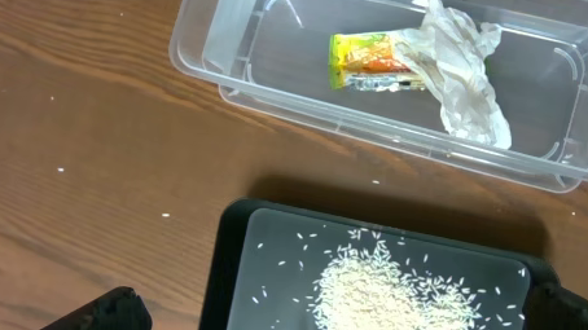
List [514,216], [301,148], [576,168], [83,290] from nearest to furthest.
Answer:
[576,168]
[514,216]
[301,148]
[83,290]

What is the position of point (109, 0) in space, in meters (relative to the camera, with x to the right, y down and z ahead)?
(-0.199, -0.179, 0.470)

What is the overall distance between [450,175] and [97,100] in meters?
0.37

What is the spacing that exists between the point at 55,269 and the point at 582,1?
1.748ft

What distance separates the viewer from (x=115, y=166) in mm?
446

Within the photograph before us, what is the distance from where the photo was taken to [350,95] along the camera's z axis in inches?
14.95

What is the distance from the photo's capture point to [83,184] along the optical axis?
0.46 metres

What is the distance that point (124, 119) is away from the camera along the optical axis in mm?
449

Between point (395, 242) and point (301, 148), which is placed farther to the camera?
point (301, 148)

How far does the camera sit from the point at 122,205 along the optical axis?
0.44 meters

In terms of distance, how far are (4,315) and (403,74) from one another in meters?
0.47

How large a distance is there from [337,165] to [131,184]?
211mm

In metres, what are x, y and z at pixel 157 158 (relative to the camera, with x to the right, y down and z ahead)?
(-0.135, -0.007, 0.434)

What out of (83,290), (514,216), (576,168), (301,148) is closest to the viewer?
(576,168)

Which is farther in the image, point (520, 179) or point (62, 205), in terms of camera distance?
point (62, 205)

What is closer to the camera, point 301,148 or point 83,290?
point 301,148

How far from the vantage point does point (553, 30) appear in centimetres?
33.4

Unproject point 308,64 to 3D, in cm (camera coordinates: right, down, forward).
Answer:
(1.5, -9.5, 39.5)

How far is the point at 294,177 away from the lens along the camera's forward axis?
39.3 centimetres

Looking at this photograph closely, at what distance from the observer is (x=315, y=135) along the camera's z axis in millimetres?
391

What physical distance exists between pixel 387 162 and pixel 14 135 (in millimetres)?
407

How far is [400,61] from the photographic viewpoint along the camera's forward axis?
331 mm

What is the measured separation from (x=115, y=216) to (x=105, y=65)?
16.1cm
